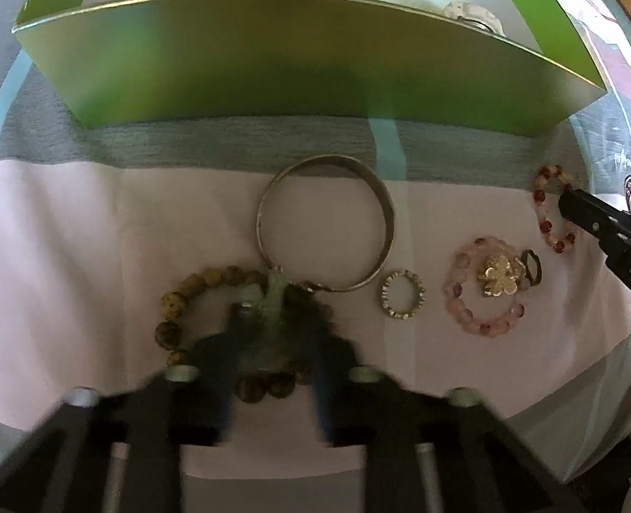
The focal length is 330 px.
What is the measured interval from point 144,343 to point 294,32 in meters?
0.126

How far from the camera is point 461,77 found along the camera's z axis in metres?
0.117

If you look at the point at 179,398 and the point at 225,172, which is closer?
the point at 179,398

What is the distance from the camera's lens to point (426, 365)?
14.5 centimetres

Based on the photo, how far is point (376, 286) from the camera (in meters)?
0.143

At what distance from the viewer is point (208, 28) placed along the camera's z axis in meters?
0.077

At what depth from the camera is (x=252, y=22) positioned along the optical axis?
7.8 centimetres

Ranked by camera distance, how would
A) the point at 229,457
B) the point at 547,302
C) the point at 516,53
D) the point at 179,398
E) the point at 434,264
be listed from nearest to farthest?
the point at 179,398 → the point at 516,53 → the point at 229,457 → the point at 434,264 → the point at 547,302

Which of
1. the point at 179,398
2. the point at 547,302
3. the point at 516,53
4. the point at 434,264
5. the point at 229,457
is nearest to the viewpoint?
the point at 179,398

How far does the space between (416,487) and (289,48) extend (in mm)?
124

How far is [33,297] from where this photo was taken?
10.3 cm

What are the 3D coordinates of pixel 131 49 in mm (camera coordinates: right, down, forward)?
(-56, -65, 76)

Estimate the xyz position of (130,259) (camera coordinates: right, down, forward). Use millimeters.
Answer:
(-74, 2, 118)

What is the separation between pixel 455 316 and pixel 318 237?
79 mm

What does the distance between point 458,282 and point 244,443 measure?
0.123m

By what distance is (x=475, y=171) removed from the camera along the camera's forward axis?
0.165 metres

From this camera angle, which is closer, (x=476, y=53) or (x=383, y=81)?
(x=476, y=53)

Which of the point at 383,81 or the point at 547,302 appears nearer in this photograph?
the point at 383,81

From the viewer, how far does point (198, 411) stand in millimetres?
67

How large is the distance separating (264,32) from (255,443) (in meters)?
0.153

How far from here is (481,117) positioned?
15.7cm

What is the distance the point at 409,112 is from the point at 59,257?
176 mm

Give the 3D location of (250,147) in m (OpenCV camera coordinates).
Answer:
(-0.028, -0.047, 0.135)
